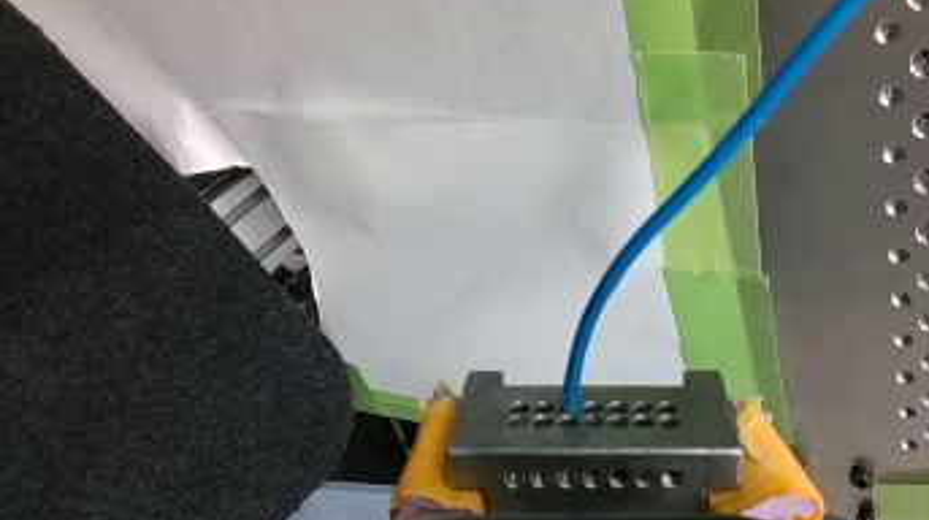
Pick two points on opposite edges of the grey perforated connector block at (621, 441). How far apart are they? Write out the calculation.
Real size ~ 4.6 cm
Edges: (450, 441), (738, 441)
Size in pixels = 738 - 450 = 288 px
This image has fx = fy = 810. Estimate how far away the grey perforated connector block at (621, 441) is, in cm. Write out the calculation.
Distance from the camera = focal length * real size / size in pixels = 810 * 4.6 / 288 = 12.9 cm
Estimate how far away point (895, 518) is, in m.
0.364
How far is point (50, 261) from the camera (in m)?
0.412
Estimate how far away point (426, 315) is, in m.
0.450
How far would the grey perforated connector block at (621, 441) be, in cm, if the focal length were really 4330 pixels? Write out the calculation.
Distance from the camera = focal length * real size / size in pixels = 4330 * 4.6 / 288 = 69.2 cm
